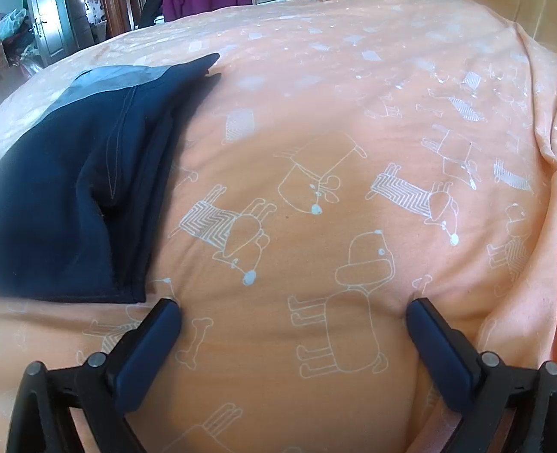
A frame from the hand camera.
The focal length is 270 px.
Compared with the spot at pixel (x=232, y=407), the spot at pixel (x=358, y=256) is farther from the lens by 3 centimeters.
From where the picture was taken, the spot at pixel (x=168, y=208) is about 13 centimeters away.
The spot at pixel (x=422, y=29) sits 30 centimeters from the camera.
